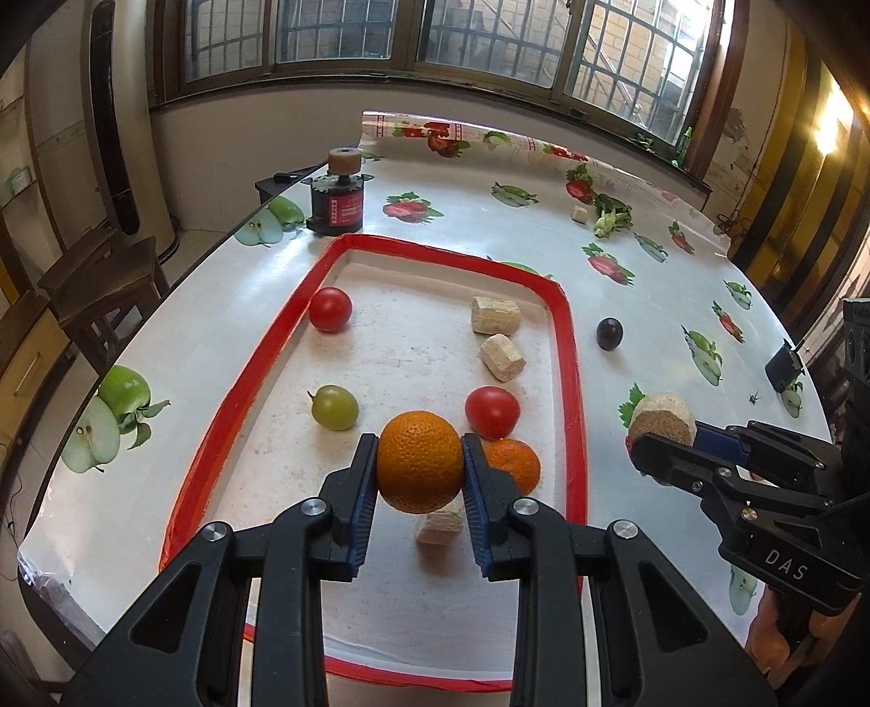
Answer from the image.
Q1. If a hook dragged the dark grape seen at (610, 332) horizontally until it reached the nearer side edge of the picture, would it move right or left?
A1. right

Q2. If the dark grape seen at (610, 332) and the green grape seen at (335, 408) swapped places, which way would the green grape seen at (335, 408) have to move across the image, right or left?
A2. right

